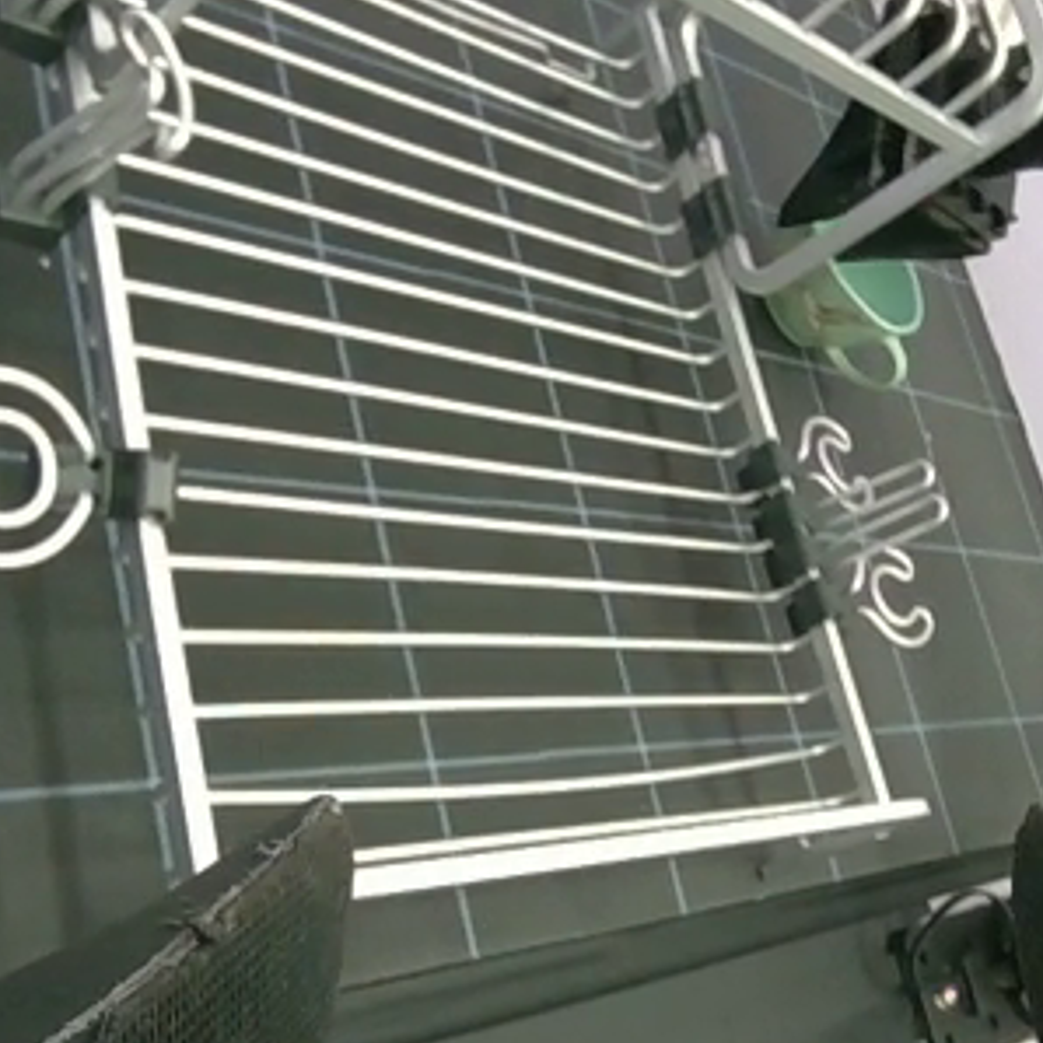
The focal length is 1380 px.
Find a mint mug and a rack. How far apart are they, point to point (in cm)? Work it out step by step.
Mint mug: at (852, 306), depth ≈ 72.4 cm
Rack: at (446, 470), depth ≈ 55.0 cm
Offset across the image ≈ 21.1 cm
Depth offset = 72.4 − 55.0 = 17.4 cm
Distance = √(offset across the image² + depth offset²) = √(21.1² + 17.4²) = 27.3 cm
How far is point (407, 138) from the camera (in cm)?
60.6
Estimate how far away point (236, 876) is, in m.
0.117
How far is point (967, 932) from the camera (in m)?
0.670
